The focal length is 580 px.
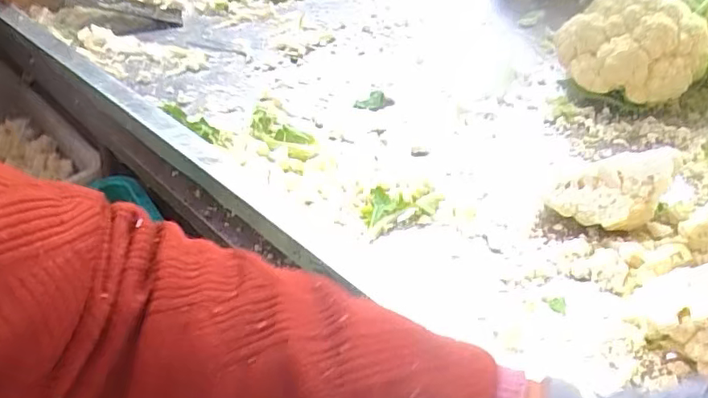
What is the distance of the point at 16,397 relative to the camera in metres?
0.232

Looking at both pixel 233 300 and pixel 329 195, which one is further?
pixel 329 195

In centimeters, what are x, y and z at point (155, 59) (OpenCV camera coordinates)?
(-29.4, -20.8, 87.2)

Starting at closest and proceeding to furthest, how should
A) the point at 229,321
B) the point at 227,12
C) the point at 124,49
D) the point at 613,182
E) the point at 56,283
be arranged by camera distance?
the point at 56,283 → the point at 229,321 → the point at 613,182 → the point at 124,49 → the point at 227,12

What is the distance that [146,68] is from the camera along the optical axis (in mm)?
842

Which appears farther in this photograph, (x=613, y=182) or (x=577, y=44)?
(x=577, y=44)

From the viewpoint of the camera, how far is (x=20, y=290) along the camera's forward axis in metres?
0.218

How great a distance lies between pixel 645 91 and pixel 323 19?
54.1cm

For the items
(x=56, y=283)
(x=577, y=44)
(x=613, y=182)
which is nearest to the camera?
(x=56, y=283)

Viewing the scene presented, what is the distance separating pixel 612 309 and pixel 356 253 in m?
0.224

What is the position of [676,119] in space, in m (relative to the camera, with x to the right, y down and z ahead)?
(0.385, -0.095, 0.689)

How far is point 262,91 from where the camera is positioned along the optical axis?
2.659 ft

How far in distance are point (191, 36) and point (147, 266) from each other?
0.792 metres

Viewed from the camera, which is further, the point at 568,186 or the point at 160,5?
the point at 160,5

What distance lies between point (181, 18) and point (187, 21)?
0.012 metres

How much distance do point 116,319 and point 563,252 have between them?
1.322ft

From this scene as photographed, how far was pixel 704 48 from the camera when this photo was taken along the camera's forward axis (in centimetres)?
67.4

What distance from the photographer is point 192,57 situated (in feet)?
2.885

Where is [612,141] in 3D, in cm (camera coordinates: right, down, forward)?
(29.9, -6.6, 66.9)

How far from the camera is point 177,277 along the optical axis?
26.4cm

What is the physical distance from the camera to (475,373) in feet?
0.795

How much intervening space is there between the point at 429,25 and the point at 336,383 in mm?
847

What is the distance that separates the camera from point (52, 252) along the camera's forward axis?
0.754 feet
